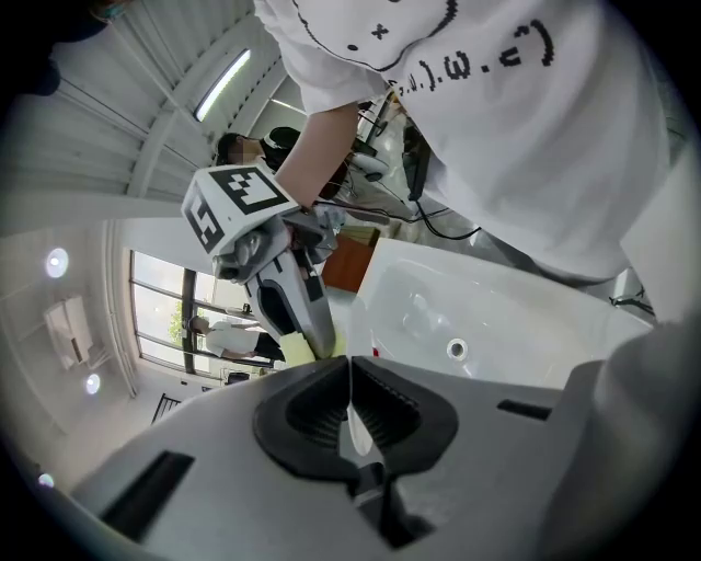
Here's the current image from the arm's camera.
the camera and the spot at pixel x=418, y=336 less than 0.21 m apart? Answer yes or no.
No.
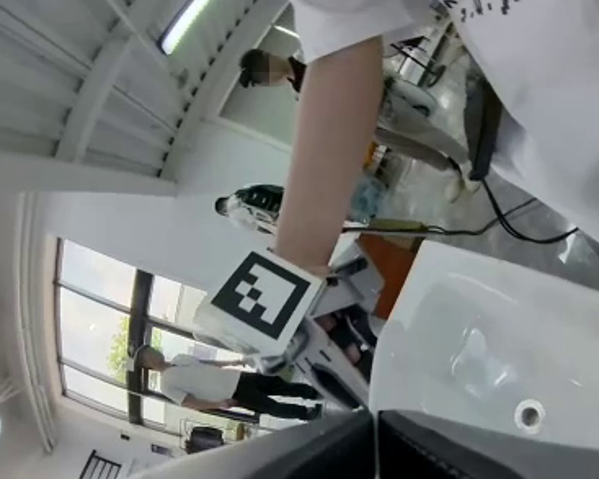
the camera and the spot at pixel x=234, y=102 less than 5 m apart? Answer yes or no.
Yes.
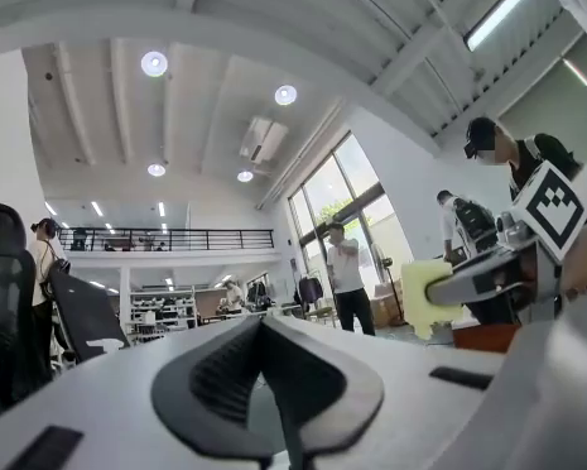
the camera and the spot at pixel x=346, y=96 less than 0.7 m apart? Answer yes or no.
No.
